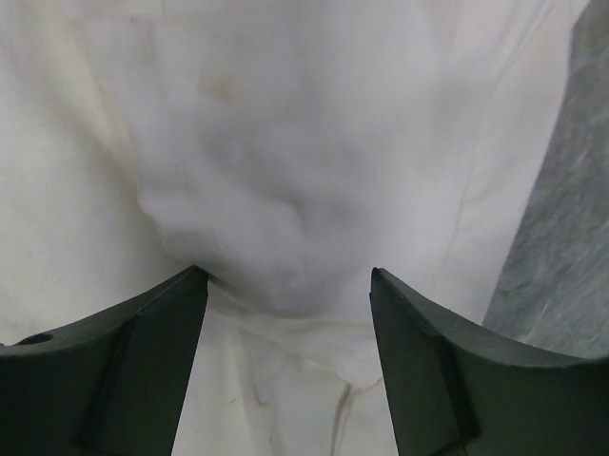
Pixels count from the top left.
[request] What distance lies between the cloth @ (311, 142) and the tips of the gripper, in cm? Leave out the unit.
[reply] 6
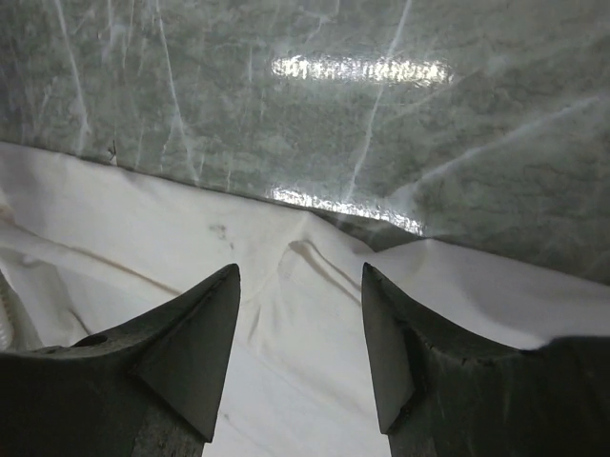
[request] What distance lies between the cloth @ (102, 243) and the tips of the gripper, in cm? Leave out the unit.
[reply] 26
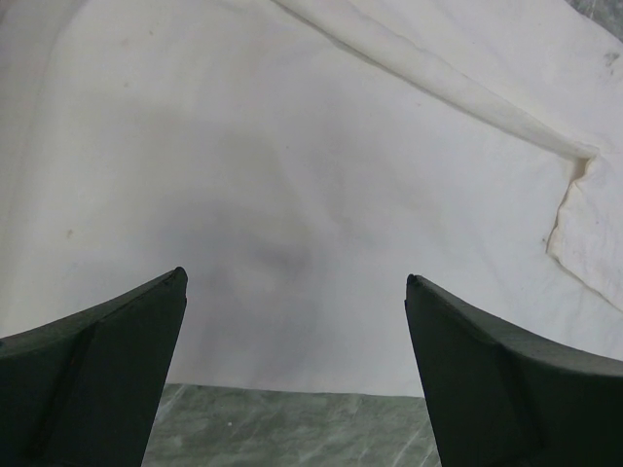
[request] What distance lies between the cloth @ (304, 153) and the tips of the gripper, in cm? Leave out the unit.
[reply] 12
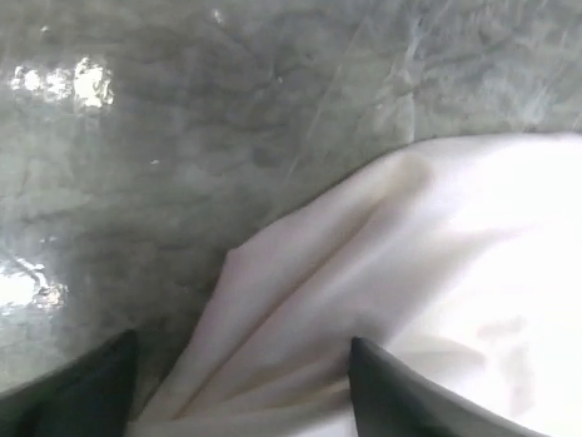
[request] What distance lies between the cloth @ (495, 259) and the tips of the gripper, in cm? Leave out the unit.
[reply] 8
